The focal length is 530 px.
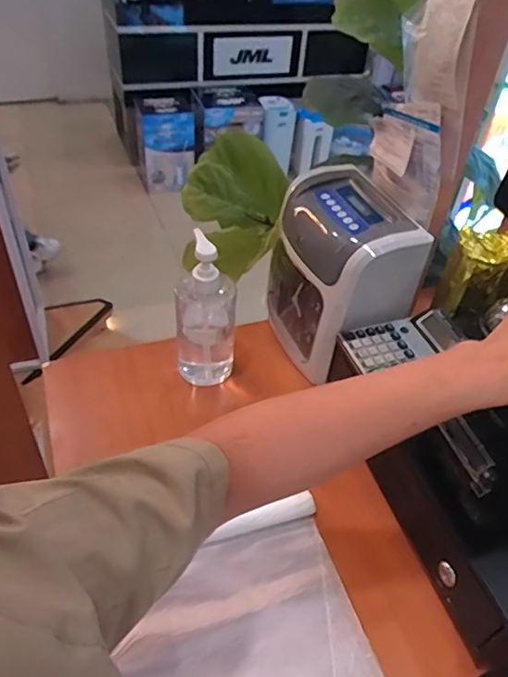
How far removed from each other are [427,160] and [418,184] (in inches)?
1.25

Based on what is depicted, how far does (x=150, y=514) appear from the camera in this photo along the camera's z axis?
0.283 metres

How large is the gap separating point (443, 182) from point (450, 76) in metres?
0.106

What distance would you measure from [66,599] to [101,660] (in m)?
0.029

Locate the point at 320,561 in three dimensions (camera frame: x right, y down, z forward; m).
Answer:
(0.065, 0.218, 0.515)

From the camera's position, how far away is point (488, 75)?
1.739ft

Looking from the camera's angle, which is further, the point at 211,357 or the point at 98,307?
the point at 98,307

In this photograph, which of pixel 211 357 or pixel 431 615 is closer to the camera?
pixel 431 615

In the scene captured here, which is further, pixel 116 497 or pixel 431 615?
pixel 431 615

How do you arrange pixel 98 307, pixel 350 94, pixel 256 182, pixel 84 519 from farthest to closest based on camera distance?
pixel 98 307 → pixel 350 94 → pixel 256 182 → pixel 84 519

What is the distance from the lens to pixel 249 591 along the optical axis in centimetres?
49.6

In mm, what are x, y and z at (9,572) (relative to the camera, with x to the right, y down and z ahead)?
(-100, 96, 218)

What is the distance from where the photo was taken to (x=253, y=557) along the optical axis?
1.708 ft

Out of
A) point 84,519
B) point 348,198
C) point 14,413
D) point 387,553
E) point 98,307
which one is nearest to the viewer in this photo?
point 84,519

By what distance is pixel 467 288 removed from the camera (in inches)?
25.83

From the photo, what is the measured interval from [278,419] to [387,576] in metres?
0.287

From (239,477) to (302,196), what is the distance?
1.430 ft

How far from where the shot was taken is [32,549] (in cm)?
22.9

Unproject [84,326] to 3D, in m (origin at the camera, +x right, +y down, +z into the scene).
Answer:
(-0.704, -0.050, 2.222)

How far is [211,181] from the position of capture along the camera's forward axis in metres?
0.787

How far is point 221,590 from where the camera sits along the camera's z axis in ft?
1.630

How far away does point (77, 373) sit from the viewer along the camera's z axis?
68.5cm

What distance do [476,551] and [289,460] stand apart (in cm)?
24.0
